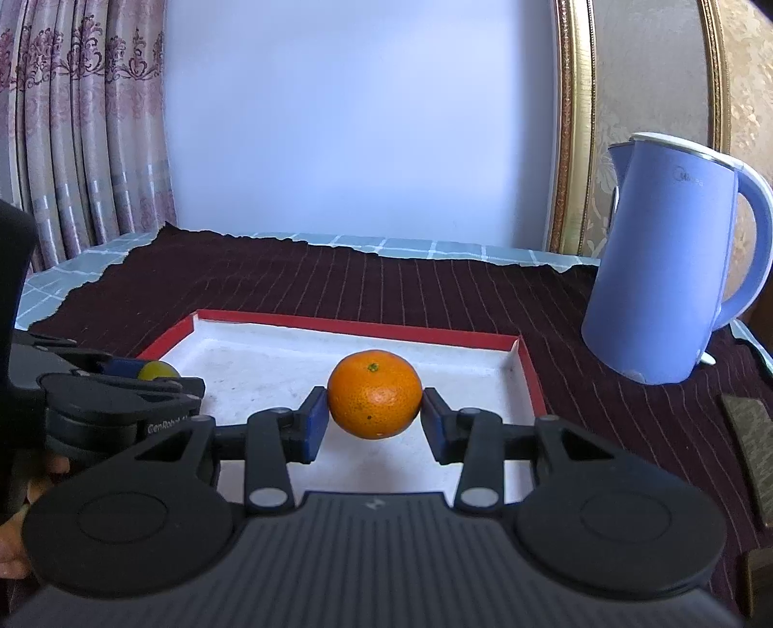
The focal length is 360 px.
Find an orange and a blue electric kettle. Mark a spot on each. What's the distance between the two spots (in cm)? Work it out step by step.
Orange: pixel (374, 389), depth ~ 13.0 cm
Blue electric kettle: pixel (656, 306), depth ~ 25.4 cm
Gap in the image plane ~ 25.7 cm
Depth gap = 25.4 - 13.0 = 12.4 cm
Distance = sqrt(gap in the image plane**2 + depth gap**2) = sqrt(25.7**2 + 12.4**2) = 28.5 cm
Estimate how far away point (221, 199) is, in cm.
105.2
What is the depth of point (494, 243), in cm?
83.3
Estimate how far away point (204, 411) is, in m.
0.258
